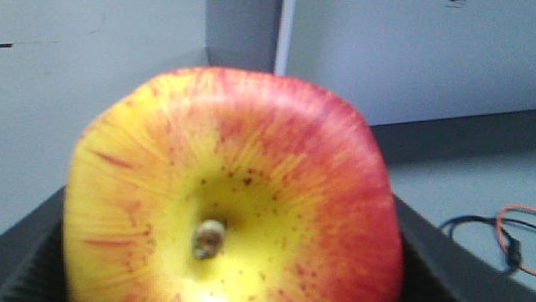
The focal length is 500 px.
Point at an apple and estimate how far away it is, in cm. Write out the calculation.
Location: (231, 223)
Endpoints: (64, 208), (394, 208)
Apparent size = 394 - 64 = 330 px
Real size ≈ 6.2 cm
Depth = focal length · real size / apparent size = 500 · 6.2 / 330 = 9.4 cm
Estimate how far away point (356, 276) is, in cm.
8.9
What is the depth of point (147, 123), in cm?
9.5
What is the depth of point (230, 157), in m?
0.095
